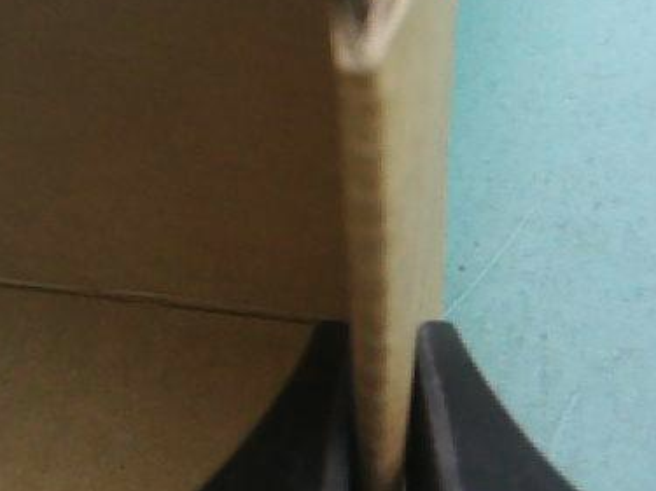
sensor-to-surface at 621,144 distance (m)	0.269
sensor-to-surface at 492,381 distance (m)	0.239
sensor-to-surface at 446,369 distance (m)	0.104
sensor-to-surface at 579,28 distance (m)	0.294
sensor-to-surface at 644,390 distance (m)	0.233
